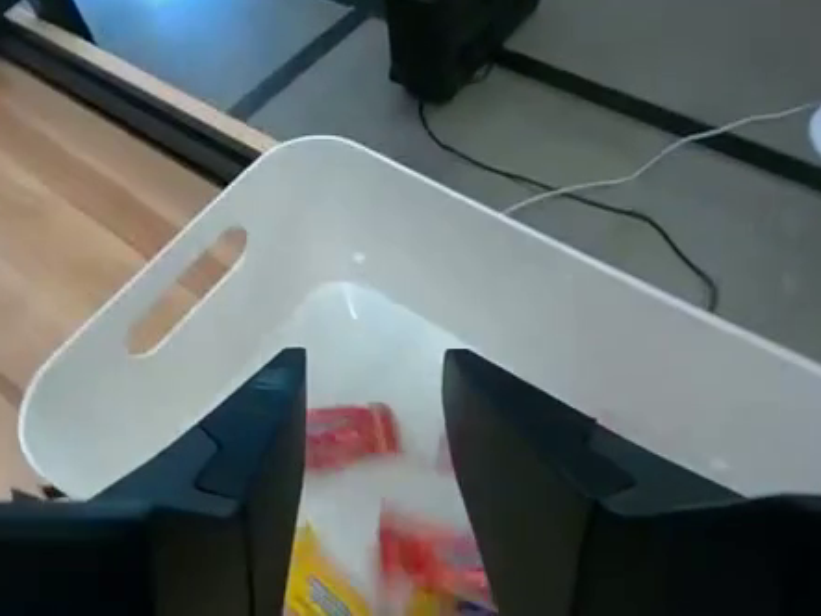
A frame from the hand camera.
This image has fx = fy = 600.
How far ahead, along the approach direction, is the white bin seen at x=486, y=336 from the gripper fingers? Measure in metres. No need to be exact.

0.11m.

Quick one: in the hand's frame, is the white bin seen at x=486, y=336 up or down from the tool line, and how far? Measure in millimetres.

Down by 44mm.

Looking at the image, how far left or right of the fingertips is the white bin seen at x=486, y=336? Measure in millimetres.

Right by 48mm.

